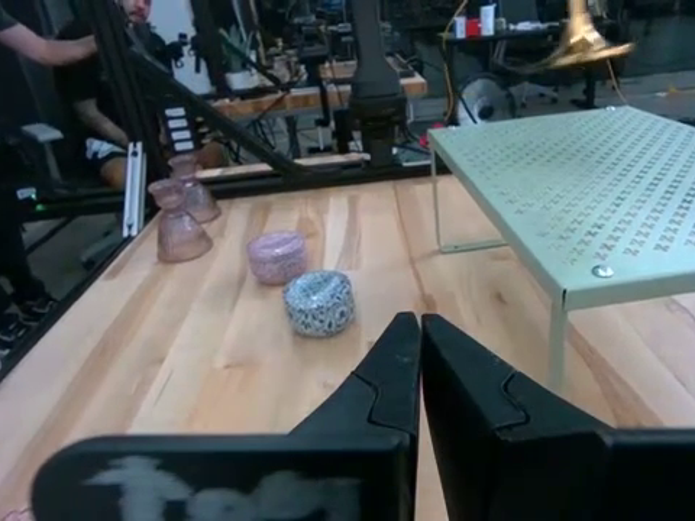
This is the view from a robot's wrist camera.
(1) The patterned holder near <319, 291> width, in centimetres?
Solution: 5.7 cm
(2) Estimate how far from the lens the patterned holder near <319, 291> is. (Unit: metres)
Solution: 0.402 m
